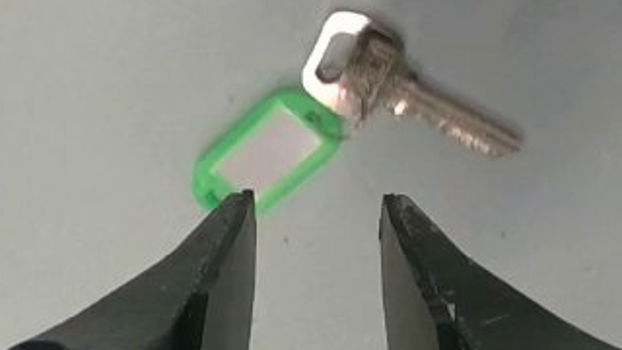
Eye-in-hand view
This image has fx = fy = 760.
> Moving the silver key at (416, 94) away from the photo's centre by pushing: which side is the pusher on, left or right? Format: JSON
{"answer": "left"}
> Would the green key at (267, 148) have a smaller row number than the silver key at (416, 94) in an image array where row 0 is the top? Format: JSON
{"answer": "no"}
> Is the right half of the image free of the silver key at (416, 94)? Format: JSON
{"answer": "no"}
